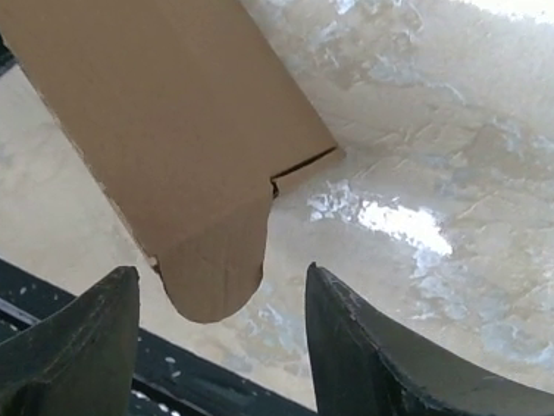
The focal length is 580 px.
tcp to the box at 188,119 along the approach axis, how far
Roughly is fine. Reply in plain English.
Still 0.06 m.
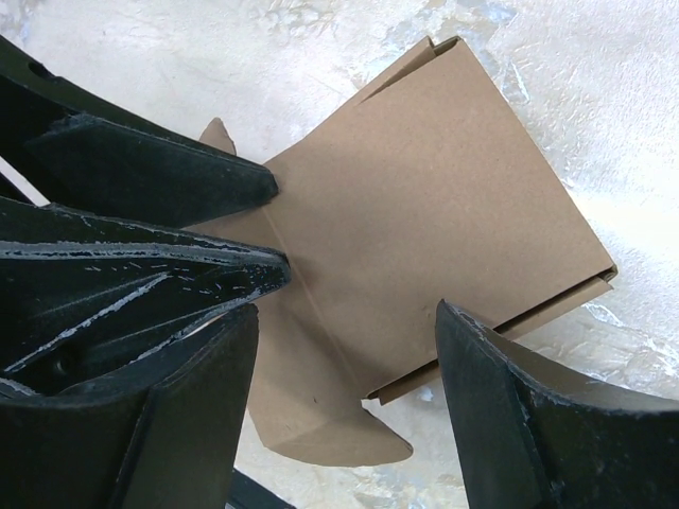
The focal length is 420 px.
tcp to the paper box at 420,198 along the approach axis, how far
Roughly is fine. Reply in plain English.
Still 0.04 m.
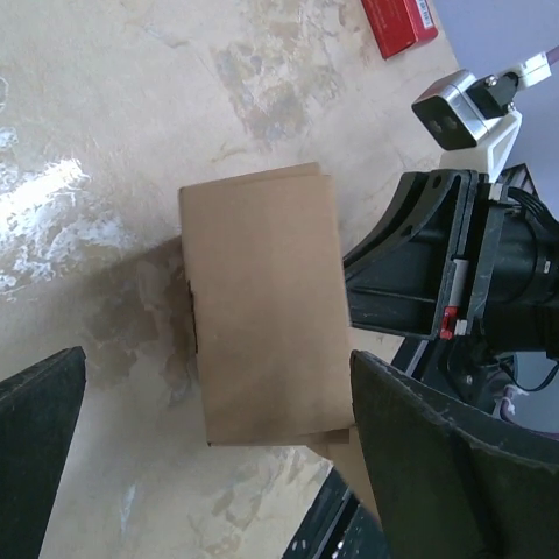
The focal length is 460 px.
tcp to the box at 402,23 along the approach axis, how far
Roughly is fine. Reply in plain English.
Still 0.40 m.
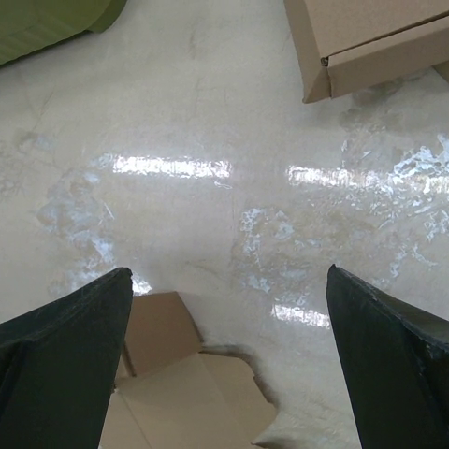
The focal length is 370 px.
tcp to the box at 355,44 along the approach axis, how far
Roughly is fine. Reply in plain English.
Still 0.11 m.
